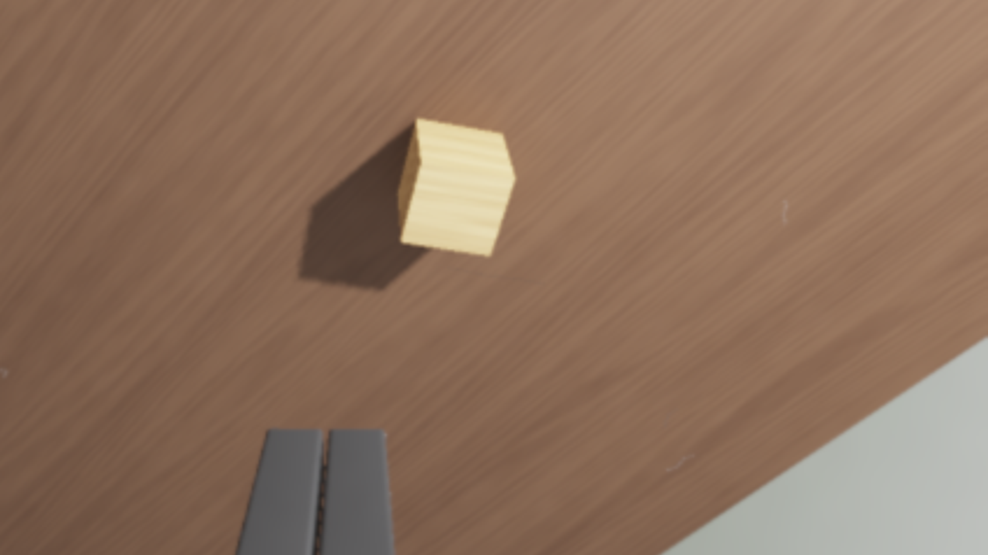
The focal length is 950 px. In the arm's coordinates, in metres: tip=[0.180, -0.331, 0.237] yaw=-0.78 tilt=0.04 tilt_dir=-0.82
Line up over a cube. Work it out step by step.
Cube: pixel (453, 187)
Spot straight below the gripper: (340, 70)
Gap right in the picture ≈ 0.030 m
Gap up in the picture ≈ -0.023 m
Picture right, in the arm's axes = (cos(yaw), sin(yaw)) = (cos(-0.78), sin(-0.78)) = (0.711, -0.703)
Picture up, in the arm's axes = (-sin(yaw), cos(yaw)) = (0.703, 0.711)
Move = gap right * picture right + gap up * picture up = 0.030 * (0.711, -0.703) + (-0.023) * (0.703, 0.711) = (0.005, -0.037) m
Goal = tip + move = (0.180, -0.331) + (0.005, -0.037) = (0.185, -0.368) m
Length of the move = sqrt(0.005^2 + (-0.037)^2) = 0.037 m
Already lined up (within 0.02 m)? 0.037 >= 0.02, so no
